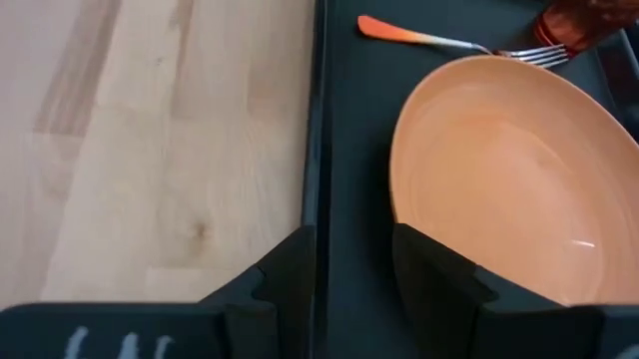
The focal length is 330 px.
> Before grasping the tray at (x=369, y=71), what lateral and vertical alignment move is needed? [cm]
Just 2.8 cm right and 4.7 cm up.
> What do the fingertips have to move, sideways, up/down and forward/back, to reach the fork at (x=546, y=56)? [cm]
22.2 cm right, 6.1 cm up and 26.4 cm forward from the fingertips.
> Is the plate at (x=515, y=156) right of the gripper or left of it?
right
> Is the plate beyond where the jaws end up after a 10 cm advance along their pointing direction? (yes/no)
Yes.
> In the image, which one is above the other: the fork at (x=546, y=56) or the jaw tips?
The fork at (x=546, y=56) appears above the jaw tips in the image.
